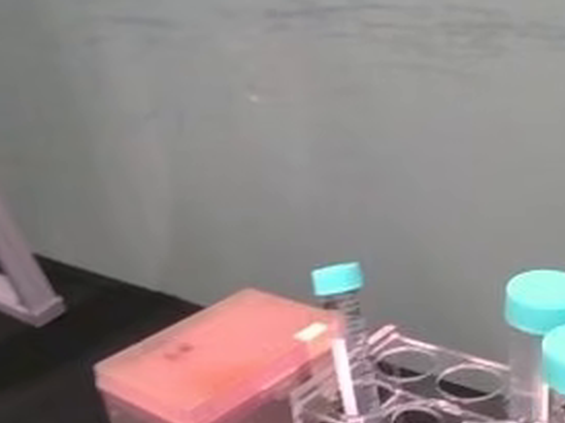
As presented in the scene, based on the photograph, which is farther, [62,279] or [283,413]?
[62,279]

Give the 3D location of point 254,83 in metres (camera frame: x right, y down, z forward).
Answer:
(-0.027, -0.136, 0.915)

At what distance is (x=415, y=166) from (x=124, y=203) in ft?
1.652

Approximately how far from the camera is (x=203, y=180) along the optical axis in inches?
40.72

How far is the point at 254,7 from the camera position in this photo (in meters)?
0.877

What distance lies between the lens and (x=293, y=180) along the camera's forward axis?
0.925 m

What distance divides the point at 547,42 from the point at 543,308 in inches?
16.64

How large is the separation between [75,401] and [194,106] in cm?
53.3

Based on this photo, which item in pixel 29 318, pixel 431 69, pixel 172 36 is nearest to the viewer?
pixel 29 318

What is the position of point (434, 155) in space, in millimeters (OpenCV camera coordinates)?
(146, -53, 781)

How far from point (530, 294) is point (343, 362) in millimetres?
89

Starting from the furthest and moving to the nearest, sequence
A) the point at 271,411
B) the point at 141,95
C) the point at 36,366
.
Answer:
the point at 141,95
the point at 36,366
the point at 271,411

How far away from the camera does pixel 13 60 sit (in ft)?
4.020

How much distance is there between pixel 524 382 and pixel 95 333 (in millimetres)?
372

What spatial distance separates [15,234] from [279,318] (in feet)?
0.819

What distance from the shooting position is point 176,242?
112.3 centimetres

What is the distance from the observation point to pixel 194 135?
1.015m

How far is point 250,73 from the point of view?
916mm

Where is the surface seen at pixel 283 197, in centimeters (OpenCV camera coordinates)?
(0.3, -1.5, 94.8)

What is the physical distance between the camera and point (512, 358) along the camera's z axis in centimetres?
31.8

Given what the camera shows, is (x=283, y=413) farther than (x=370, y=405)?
Yes

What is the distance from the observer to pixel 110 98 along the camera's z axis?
110.4 centimetres

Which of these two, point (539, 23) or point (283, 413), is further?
point (539, 23)
